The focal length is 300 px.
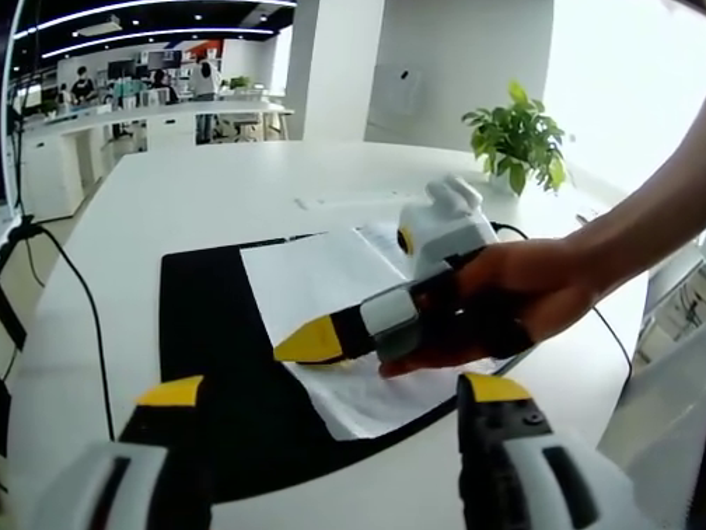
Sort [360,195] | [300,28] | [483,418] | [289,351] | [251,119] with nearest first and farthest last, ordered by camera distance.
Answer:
[483,418], [289,351], [360,195], [300,28], [251,119]

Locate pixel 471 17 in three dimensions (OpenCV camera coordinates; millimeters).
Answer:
(1316, -2543, 2098)

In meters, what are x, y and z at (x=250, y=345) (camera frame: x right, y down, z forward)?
(-0.097, 0.078, 0.263)

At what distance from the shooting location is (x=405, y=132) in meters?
3.288

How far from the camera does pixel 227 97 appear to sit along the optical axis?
3581 millimetres

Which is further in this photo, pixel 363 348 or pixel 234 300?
pixel 234 300

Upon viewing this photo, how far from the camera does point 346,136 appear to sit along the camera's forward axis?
2979mm

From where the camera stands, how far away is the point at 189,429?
0.219 feet

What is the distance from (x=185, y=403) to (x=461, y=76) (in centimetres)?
331.8

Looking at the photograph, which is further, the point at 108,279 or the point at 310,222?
the point at 310,222

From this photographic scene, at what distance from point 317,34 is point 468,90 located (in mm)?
1593

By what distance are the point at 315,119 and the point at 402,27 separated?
1.883 meters

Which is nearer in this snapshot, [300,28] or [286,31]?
[300,28]

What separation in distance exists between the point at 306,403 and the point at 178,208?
43.1 centimetres

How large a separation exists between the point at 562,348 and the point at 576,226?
27.55 inches

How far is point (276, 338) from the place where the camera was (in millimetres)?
276

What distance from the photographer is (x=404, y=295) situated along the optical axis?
196mm

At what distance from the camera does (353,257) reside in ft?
1.336

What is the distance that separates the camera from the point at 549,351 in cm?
30.6

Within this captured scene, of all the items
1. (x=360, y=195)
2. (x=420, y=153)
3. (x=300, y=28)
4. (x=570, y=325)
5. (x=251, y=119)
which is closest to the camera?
(x=570, y=325)

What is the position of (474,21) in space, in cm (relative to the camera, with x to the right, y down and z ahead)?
(132.9, -247.3, 209.6)

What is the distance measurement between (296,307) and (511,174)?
2.619ft

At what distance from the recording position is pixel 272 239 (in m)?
0.427
